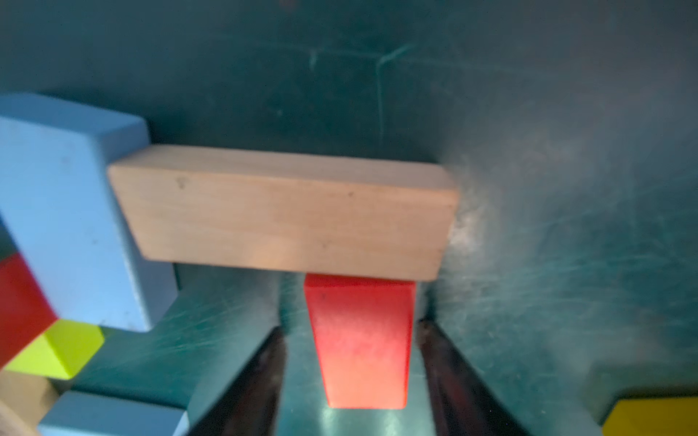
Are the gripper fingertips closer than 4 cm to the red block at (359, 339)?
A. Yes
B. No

A

